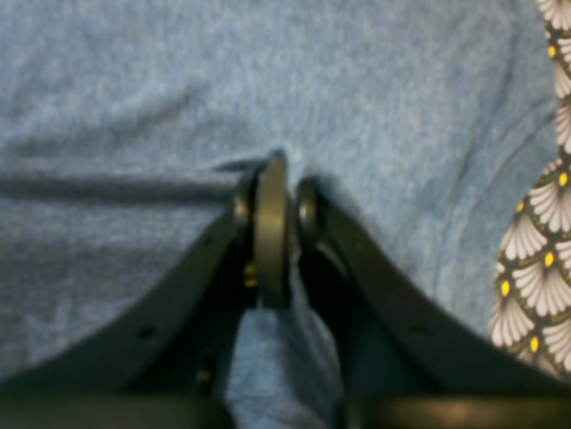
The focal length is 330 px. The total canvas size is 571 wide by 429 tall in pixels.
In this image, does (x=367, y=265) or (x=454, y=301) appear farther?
(x=454, y=301)

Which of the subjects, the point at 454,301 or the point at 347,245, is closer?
the point at 347,245

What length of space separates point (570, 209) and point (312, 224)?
152 mm

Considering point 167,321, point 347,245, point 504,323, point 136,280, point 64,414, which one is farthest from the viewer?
point 504,323

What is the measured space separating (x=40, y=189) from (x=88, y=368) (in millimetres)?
98

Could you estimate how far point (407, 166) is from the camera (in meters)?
0.136

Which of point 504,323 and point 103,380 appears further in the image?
point 504,323

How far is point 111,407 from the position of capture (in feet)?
0.124

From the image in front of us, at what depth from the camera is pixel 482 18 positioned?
0.527 feet

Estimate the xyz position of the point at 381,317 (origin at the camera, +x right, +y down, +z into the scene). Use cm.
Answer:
(1.8, 1.9, 6.1)

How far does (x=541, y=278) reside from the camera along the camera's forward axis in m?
0.158

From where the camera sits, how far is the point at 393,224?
134 mm

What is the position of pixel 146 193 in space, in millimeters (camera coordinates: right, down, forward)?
(-52, -8, 125)

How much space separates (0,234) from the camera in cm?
11.7

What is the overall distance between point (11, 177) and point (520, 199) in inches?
8.32

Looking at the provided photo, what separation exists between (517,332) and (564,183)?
78mm

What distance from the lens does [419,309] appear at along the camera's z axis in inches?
2.48

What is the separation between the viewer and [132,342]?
0.054m

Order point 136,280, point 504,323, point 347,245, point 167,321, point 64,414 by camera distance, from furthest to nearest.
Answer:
point 504,323 → point 136,280 → point 347,245 → point 167,321 → point 64,414

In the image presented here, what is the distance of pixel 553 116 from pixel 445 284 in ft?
0.346

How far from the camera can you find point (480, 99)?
14.7cm

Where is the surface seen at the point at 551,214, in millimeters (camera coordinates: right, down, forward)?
(130, 0, 161)

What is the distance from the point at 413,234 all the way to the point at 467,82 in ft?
0.240
